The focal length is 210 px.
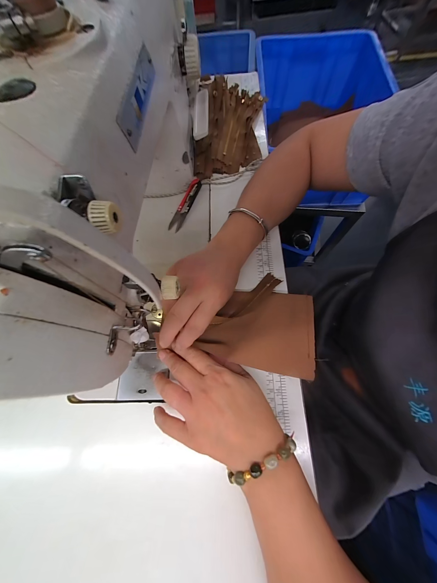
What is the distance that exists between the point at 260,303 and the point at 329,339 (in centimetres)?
20.7

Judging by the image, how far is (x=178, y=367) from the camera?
0.231 m

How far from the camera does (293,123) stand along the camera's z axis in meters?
0.719

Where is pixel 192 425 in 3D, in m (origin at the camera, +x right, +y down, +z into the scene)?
(-0.025, 0.128, 0.199)

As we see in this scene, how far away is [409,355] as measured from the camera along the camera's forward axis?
0.218 meters

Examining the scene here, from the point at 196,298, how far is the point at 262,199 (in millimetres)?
172

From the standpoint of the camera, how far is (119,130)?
0.142 metres

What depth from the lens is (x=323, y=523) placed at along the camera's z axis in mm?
175

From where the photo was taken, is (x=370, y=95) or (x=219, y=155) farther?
(x=370, y=95)

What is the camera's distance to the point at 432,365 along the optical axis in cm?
20.0

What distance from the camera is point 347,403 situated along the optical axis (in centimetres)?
35.6

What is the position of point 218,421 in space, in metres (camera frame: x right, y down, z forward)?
(0.000, 0.124, 0.197)

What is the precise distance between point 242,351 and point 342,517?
0.305 metres

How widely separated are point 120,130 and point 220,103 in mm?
381

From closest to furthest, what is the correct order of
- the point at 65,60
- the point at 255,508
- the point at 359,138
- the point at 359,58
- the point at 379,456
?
the point at 65,60
the point at 255,508
the point at 359,138
the point at 379,456
the point at 359,58

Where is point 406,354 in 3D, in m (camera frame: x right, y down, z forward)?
(0.199, 0.066, 0.220)

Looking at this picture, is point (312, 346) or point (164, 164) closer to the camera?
point (312, 346)

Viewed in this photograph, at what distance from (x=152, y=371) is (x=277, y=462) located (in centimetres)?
17.1

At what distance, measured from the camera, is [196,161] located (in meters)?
0.379

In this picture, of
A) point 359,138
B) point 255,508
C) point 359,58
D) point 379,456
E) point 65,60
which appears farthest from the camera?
point 359,58

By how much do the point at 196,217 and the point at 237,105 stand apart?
27.3cm

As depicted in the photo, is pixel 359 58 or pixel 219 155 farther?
pixel 359 58

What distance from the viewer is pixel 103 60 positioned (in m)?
0.134
